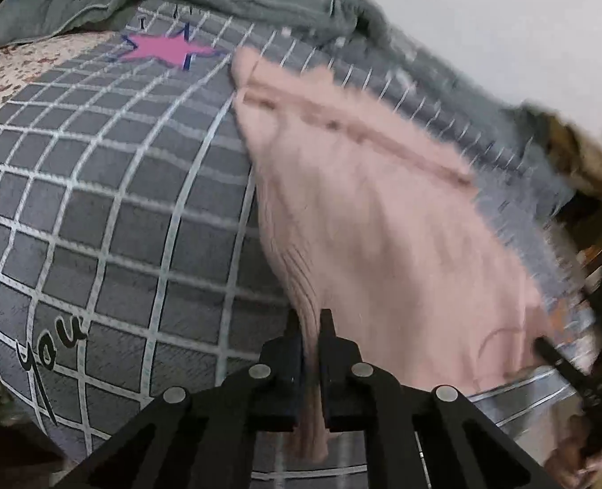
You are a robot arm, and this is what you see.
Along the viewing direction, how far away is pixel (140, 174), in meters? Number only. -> 0.15
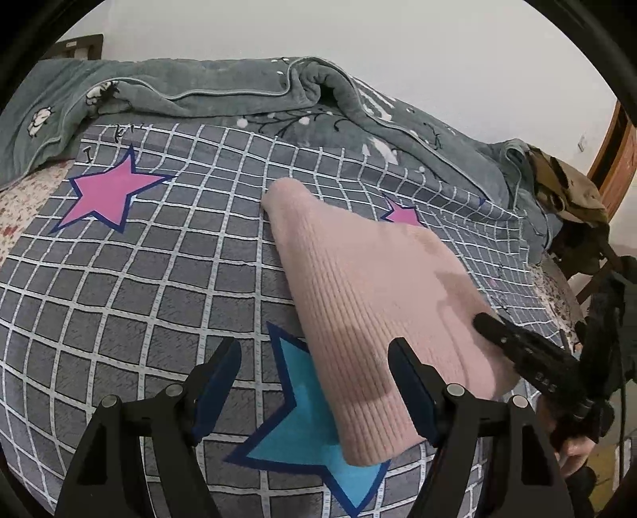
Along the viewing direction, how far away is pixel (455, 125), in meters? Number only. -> 0.67
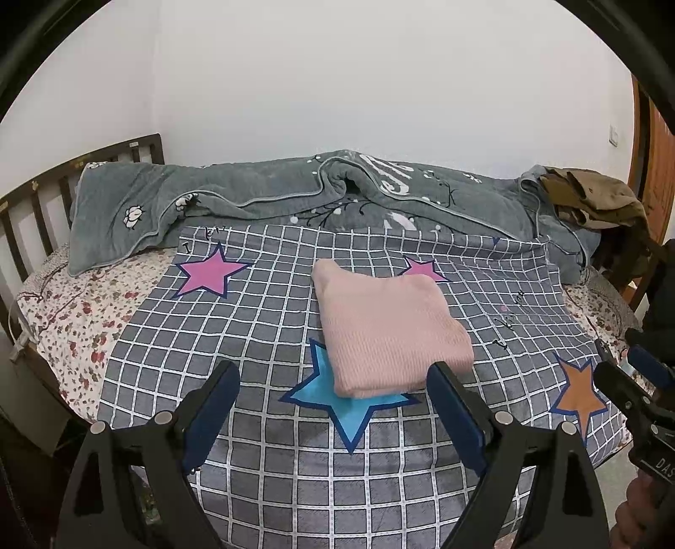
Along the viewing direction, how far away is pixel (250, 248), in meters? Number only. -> 0.58
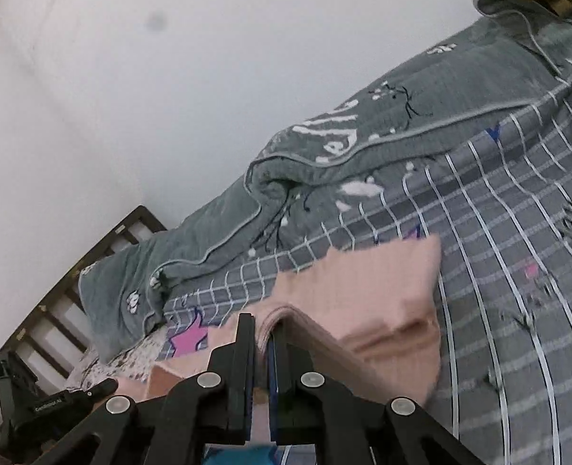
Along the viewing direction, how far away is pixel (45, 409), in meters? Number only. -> 0.18
